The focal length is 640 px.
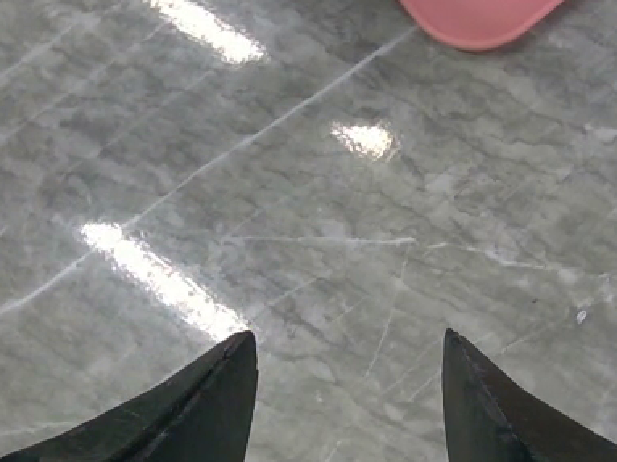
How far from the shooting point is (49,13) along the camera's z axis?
0.348 m

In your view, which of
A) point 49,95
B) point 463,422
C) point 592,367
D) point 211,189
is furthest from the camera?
point 49,95

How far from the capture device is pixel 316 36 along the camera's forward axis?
1.023 feet

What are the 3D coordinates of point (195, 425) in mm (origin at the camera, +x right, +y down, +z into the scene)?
(-18, 31, 100)

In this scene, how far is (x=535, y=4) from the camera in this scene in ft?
0.928

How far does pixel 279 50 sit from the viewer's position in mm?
316

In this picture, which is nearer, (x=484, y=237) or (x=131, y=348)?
(x=484, y=237)

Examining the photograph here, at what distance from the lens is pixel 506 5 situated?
11.28 inches

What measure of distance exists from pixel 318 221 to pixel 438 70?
0.298 ft

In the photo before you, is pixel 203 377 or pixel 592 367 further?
pixel 592 367

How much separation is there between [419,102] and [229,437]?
0.696 ft

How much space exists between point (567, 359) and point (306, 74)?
181mm

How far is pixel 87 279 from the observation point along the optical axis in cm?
33.2

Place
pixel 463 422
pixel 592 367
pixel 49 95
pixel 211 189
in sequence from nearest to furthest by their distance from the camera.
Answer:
1. pixel 463 422
2. pixel 592 367
3. pixel 211 189
4. pixel 49 95

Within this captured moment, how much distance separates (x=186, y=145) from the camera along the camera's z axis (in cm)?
32.4

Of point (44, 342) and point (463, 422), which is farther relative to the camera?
point (44, 342)

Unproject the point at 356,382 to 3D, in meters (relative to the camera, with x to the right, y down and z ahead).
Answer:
(0.023, 0.072, 0.296)

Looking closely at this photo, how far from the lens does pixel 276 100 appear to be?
315mm

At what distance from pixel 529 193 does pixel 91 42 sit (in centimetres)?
23.3

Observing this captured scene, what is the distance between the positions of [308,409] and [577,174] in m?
0.166

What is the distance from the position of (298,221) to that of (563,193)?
12.3 centimetres

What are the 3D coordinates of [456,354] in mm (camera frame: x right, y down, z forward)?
(31, 26, 127)

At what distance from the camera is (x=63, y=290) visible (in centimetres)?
33.5
